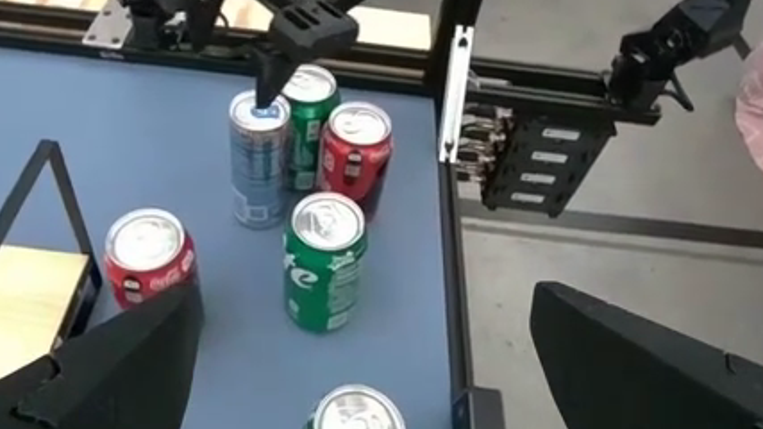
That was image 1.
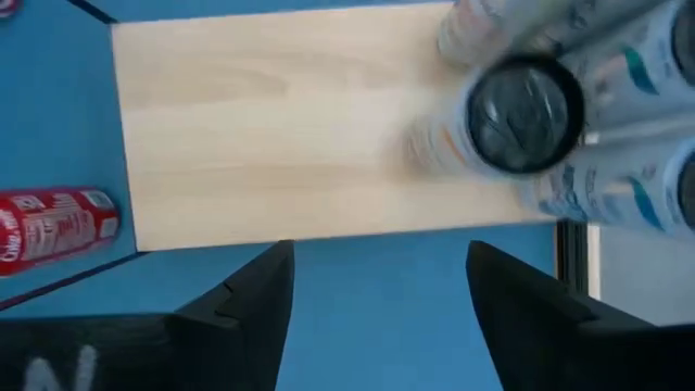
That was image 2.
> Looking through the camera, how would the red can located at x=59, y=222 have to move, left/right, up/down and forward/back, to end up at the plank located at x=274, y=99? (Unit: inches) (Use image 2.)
6.4 in right, 4.0 in up, 1.0 in forward.
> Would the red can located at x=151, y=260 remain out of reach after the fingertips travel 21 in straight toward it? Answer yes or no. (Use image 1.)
No.
